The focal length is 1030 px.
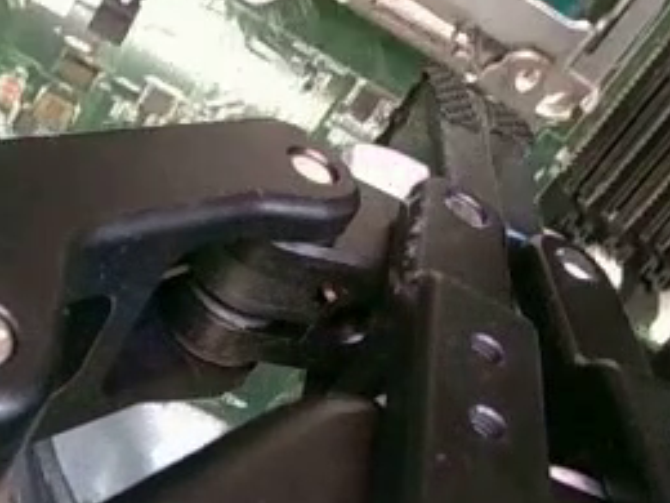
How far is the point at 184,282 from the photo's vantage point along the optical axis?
109 mm

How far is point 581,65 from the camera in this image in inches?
7.61

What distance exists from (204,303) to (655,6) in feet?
0.393

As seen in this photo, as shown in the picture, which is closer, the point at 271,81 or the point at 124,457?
the point at 271,81

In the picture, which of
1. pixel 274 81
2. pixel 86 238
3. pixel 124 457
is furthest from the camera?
pixel 124 457

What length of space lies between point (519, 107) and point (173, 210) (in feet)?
0.380

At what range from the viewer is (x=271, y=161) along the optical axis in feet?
0.366

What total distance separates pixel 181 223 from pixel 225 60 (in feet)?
0.352

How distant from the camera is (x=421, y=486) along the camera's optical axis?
7.3 cm

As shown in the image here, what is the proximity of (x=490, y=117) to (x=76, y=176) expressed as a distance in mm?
82

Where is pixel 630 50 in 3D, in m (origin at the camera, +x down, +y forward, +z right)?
(-0.039, 0.192, 0.057)

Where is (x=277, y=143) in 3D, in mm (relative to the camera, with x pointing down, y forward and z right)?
(-12, 116, -6)

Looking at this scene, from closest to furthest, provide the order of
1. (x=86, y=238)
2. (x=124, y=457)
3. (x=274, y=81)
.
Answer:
(x=86, y=238) → (x=274, y=81) → (x=124, y=457)

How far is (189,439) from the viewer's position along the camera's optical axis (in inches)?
10.41

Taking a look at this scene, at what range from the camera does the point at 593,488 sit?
9.3cm

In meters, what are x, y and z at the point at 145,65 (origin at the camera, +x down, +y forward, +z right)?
(-0.036, 0.198, -0.036)

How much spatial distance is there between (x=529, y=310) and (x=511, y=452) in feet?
0.135

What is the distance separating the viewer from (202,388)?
0.110 m

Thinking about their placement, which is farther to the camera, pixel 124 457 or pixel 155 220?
pixel 124 457

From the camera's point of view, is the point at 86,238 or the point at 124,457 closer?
the point at 86,238

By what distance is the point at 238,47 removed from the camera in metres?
0.196

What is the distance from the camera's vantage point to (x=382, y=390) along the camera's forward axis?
0.091 m
